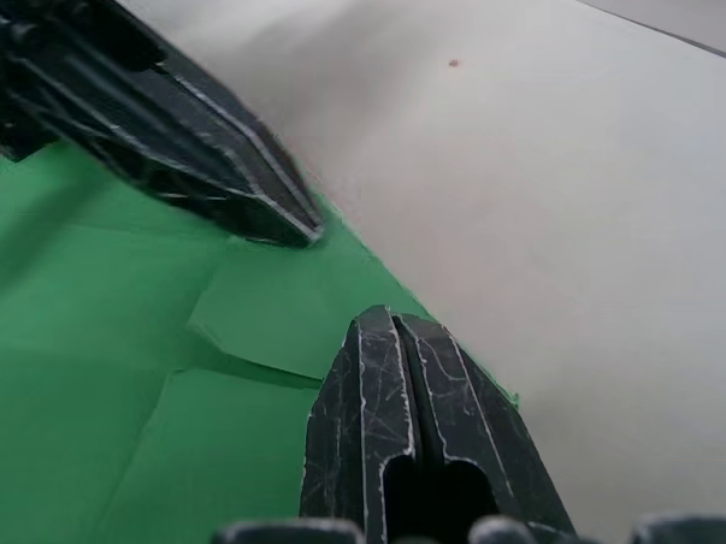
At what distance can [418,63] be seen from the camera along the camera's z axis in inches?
6.80

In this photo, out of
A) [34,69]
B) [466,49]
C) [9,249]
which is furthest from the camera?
[466,49]

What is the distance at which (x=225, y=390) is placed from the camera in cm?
10.1

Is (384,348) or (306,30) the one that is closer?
(384,348)

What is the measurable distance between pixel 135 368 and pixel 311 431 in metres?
0.059

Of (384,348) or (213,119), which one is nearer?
(384,348)

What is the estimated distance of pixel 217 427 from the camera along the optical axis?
97mm

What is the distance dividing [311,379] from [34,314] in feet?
0.248

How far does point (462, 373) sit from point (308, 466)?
0.085 ft

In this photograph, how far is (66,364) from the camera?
10.9 cm

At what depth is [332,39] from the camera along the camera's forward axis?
18.4 centimetres

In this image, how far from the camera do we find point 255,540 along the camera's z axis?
4.4 centimetres

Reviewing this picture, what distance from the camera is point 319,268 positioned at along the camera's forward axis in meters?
0.115

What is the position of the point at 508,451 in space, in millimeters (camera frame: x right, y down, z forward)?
(19, 23, 61)

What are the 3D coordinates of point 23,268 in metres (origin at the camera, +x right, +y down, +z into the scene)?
(-0.093, -0.001, 0.126)

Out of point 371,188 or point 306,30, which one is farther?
point 306,30

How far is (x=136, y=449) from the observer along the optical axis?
97 millimetres

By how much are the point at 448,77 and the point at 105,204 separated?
12.1 centimetres

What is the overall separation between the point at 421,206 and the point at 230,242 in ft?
0.175

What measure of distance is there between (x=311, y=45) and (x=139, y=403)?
14.5cm

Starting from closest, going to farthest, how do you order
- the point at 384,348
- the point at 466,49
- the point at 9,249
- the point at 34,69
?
1. the point at 384,348
2. the point at 34,69
3. the point at 9,249
4. the point at 466,49

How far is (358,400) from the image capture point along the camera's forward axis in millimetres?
65

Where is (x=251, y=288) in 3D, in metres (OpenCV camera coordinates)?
(-0.027, 0.004, 0.113)
